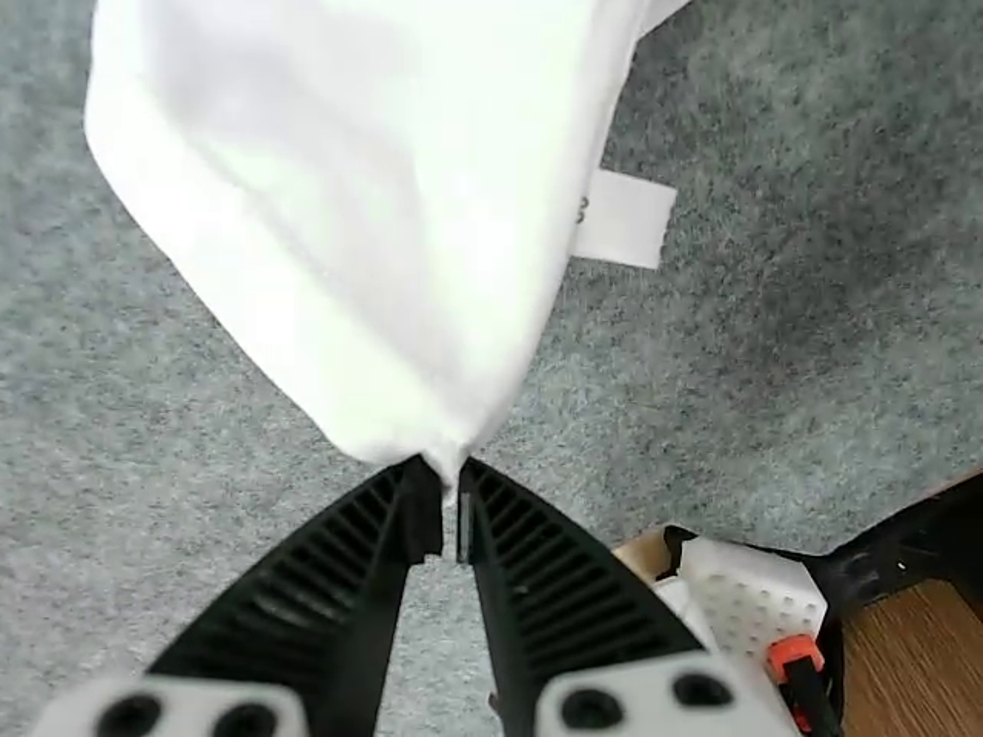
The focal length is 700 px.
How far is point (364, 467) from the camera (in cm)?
21.8
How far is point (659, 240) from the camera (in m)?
0.18
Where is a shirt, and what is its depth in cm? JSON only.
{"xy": [355, 201], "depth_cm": 15.3}
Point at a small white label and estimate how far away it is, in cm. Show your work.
Location: (622, 215)
Opposite edges: (615, 261), (635, 177)
Size in pixels = sqrt((635 - 615)^2 + (261 - 177)^2) = 86 px
True size ≈ 2.1 cm
Depth = focal length * true size / size in pixels = 700 * 2.1 / 86 = 17.1 cm
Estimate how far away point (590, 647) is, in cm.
8.4
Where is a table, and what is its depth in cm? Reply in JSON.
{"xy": [799, 340], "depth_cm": 20.4}
